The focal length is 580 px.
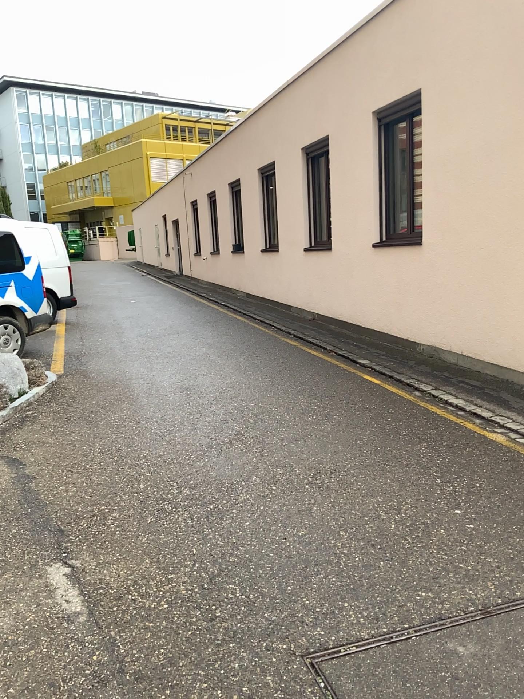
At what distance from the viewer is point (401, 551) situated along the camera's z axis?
9.33 ft

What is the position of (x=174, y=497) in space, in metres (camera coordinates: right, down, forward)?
(-0.52, 0.93, 3.48)

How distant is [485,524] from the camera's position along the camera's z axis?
311 centimetres

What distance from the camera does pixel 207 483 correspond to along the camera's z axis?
367cm

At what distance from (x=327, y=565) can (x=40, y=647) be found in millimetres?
1276

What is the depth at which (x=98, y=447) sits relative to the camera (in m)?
4.29

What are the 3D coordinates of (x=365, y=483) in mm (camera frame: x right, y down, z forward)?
(656, 885, 3631)

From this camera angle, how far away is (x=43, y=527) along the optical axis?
10.3 feet

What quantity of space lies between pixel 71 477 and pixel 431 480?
231 cm

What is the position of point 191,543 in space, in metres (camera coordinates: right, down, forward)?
(-0.36, 1.03, 2.96)

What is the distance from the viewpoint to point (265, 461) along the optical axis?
13.1ft

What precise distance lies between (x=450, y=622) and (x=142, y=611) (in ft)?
4.15

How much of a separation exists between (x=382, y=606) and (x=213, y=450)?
199cm

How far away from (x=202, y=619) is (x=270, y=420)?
98.5 inches

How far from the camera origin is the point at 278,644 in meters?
2.23

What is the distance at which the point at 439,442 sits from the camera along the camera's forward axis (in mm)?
4344

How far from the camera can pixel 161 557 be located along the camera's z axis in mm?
2836
